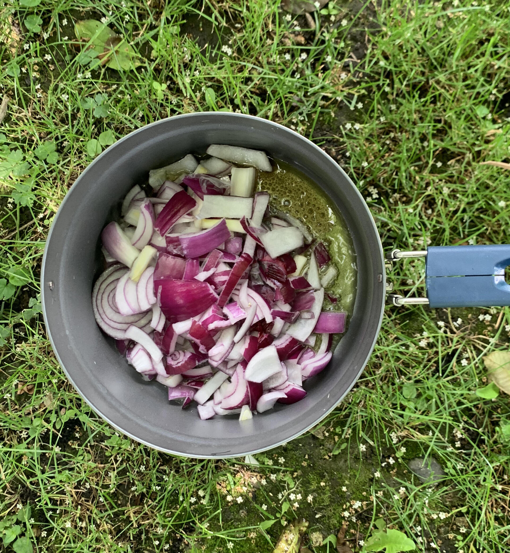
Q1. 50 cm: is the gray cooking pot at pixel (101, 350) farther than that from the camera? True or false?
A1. False

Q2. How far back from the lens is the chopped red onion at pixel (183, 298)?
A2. Approx. 30.1 cm

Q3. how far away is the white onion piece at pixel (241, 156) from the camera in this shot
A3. Approx. 31.4 cm

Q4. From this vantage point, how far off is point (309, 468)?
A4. Approx. 33.5 cm

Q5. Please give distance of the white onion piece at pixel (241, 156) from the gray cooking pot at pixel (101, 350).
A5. Approx. 13.1 cm

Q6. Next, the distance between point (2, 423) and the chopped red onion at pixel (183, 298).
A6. Approx. 14.6 cm

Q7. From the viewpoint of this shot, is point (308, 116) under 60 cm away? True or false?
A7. True

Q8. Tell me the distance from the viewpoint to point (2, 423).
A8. Approx. 34.3 cm

